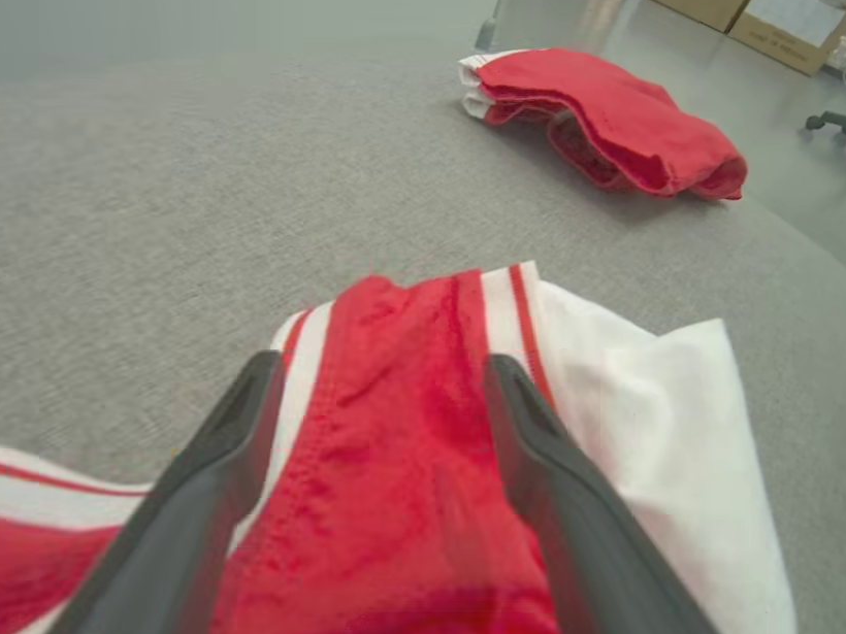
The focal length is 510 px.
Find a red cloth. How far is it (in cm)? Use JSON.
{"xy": [638, 144], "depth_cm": 27.0}
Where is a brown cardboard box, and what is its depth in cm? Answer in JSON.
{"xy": [775, 41], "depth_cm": 238.7}
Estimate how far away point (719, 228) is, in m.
0.328
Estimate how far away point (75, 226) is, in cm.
17.8
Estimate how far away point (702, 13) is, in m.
2.503
